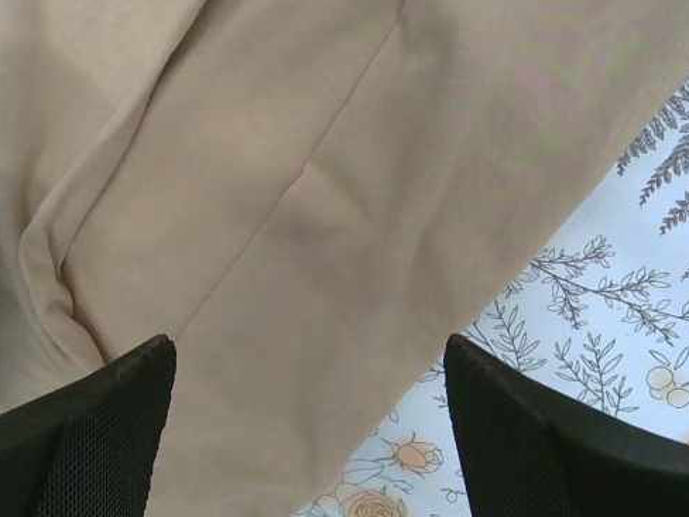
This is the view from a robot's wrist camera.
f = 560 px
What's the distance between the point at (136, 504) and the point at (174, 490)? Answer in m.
0.161 m
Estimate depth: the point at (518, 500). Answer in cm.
9.5 cm
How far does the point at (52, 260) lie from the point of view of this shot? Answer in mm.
241 mm
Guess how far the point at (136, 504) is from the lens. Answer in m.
0.114 m
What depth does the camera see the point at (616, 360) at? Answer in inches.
8.2 in
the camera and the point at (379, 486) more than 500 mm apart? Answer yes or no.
No
